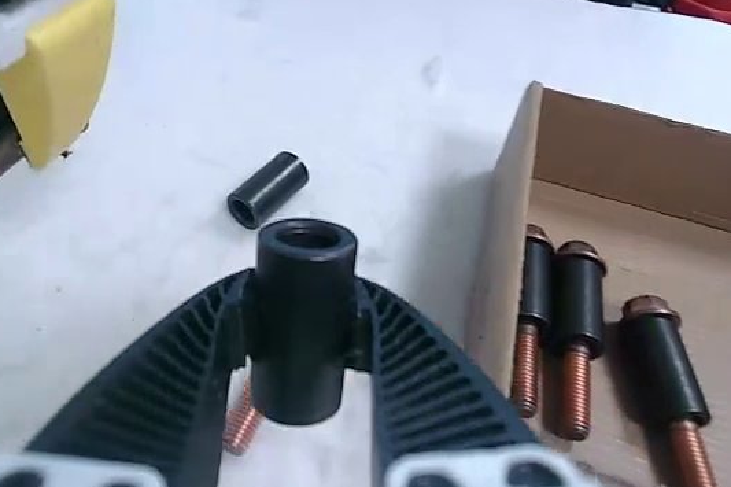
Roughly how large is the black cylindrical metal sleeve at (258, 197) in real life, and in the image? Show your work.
Real size ≈ 3.7 cm
Endpoints: (235, 219), (300, 160)
Size in the image = sqrt((300 - 235)^2 + (219 - 160)^2) = 88 px
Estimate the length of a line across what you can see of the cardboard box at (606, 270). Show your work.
Real size ≈ 14.2 cm
Endpoints: (606, 103), (606, 484)
Size in the image = 484 - 103 = 381 px
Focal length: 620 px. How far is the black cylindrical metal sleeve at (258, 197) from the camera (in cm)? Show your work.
Depth = focal length * real size / size in the image = 620 * 3.7 / 88 = 26.1 cm
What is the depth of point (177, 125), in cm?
29.0
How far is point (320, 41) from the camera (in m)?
0.351
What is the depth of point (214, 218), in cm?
25.3
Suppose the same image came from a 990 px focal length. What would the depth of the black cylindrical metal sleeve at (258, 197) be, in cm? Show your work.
Depth = focal length * real size / size in the image = 990 * 3.7 / 88 = 41.6 cm
